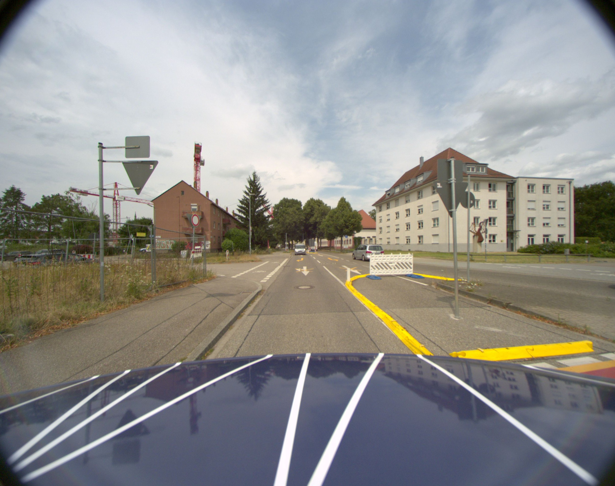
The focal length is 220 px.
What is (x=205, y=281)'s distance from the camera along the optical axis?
30.1ft

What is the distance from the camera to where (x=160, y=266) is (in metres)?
6.88

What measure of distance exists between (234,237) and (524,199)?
165 ft

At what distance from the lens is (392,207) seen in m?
48.3

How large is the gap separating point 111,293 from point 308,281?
22.4 feet

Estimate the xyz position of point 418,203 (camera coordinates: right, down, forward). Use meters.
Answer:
(19.99, -7.65, 39.47)

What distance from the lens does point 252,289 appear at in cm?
835

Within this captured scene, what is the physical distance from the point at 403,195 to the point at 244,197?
1318 inches

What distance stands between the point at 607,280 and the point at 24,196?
113 meters

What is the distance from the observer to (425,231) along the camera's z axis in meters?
37.7

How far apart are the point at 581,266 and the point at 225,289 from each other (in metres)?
23.6

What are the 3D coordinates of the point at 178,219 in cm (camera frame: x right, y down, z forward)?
(-2292, -447, 3788)

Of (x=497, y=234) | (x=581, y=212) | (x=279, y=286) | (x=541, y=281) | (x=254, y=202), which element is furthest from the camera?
(x=581, y=212)

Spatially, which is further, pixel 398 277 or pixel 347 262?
pixel 347 262

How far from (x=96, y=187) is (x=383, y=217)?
53205mm

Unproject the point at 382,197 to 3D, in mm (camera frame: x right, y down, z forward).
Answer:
(18773, -12224, 54763)

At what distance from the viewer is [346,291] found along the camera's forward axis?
25.1ft

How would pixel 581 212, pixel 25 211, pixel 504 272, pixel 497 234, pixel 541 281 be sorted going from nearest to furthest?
pixel 541 281 < pixel 504 272 < pixel 497 234 < pixel 581 212 < pixel 25 211

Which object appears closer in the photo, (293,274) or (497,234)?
(293,274)

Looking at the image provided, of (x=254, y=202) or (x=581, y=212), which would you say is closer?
(x=254, y=202)

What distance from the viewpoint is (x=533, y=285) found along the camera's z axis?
8543 mm

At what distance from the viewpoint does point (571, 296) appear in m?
6.60

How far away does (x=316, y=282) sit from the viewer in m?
9.78
